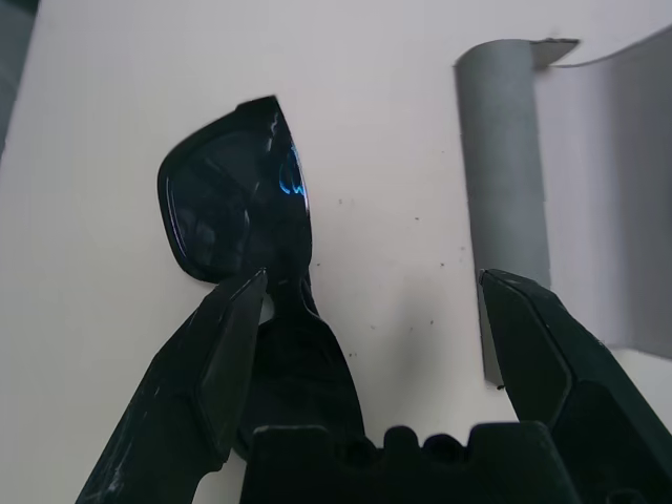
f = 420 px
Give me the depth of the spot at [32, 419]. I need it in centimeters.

14.6 centimeters

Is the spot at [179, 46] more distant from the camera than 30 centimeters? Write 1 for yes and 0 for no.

0

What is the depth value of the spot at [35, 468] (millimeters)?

147 millimeters

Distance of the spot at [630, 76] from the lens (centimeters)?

19.1 centimeters

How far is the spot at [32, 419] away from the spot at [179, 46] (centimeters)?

14.7 centimeters

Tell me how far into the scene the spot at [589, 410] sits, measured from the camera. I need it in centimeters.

7.6 centimeters

